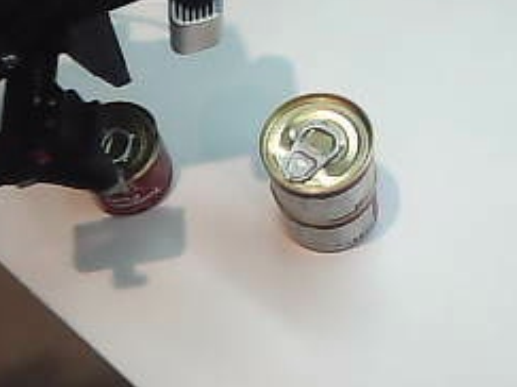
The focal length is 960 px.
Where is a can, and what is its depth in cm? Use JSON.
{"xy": [130, 141], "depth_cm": 52.4}
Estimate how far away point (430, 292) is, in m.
0.49
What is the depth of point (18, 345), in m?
1.37
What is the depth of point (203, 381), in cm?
49.4
